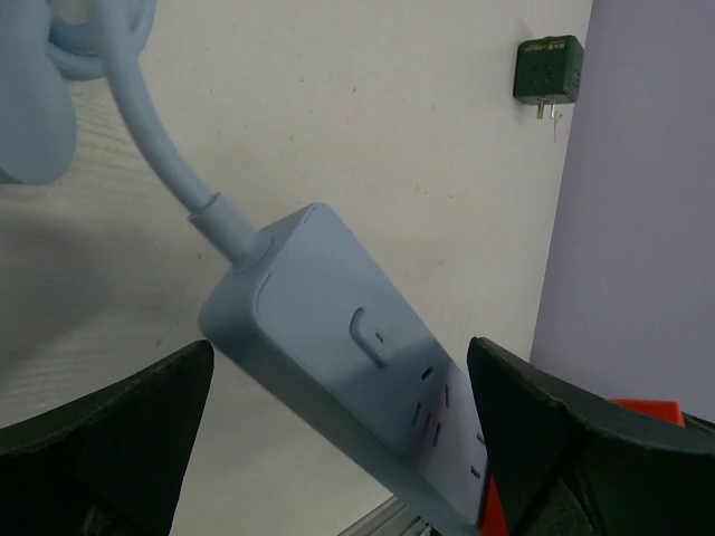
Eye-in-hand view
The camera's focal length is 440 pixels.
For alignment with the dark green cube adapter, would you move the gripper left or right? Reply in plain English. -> In the photo, the dark green cube adapter is found to the right of the gripper.
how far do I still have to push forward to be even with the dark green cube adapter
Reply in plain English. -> Along the tool axis, the dark green cube adapter sits beyond the tool tip by 14.7 in.
